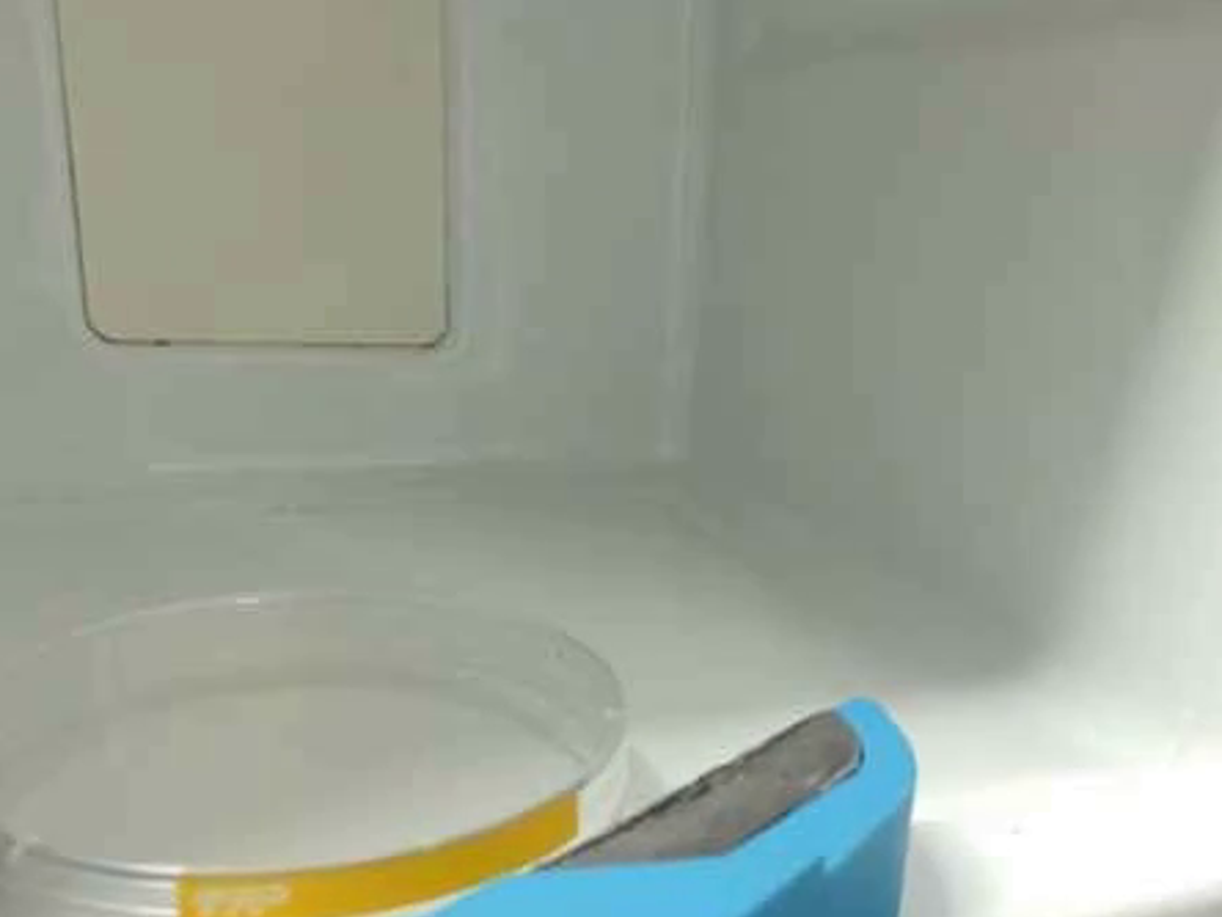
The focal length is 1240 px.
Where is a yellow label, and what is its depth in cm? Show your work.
Pixel: (224, 901)
Edges: (180, 916), (576, 830)
Apparent span = sqrt((576 - 180)^2 + (916 - 830)^2) = 405 px
Real span ≈ 4.7 cm
Depth = focal length * real span / apparent span = 1240 * 4.7 / 405 = 14.4 cm
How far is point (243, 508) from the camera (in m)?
0.342
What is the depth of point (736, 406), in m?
0.381
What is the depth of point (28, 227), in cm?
32.8
